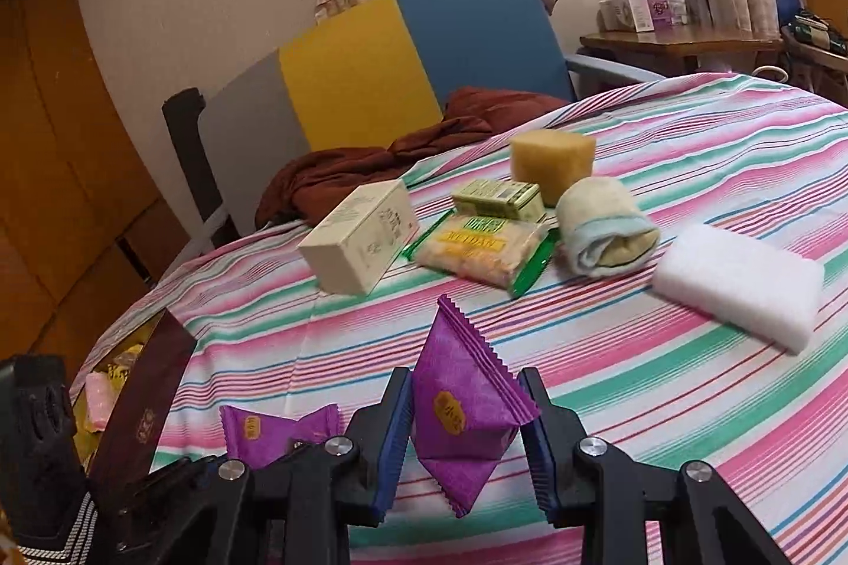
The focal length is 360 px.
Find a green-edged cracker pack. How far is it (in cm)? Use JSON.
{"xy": [479, 246], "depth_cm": 24.7}
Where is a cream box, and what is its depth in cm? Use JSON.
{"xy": [361, 240], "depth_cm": 26.7}
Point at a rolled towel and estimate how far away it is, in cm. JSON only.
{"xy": [606, 234], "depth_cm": 18.8}
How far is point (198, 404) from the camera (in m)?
0.24
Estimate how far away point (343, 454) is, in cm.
7.3
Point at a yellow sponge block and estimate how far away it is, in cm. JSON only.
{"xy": [553, 163], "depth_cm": 26.3}
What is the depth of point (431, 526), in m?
0.13
